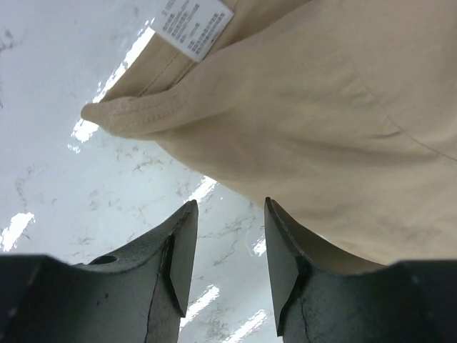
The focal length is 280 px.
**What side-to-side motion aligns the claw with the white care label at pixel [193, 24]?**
Left: 19 mm.

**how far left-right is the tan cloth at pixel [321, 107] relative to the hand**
Right: 57 mm.

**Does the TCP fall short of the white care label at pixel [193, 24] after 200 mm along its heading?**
Nope.

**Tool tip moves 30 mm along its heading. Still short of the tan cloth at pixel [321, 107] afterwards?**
Yep.

